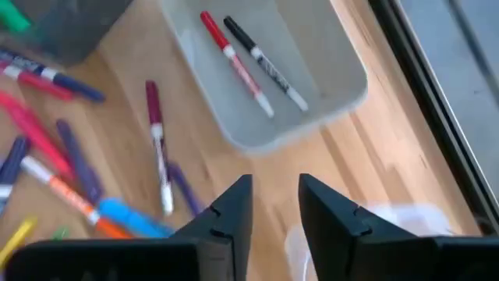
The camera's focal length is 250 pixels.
Input: If this image were projected onto a see-through screen, is the green marker @ <12, 19> on the left or right for viewers on the projector's side?
Output: left
Input: Assuming x increases rightward, does the green marker @ <12, 19> have a smaller x-coordinate than the image's centre pixel?
Output: yes
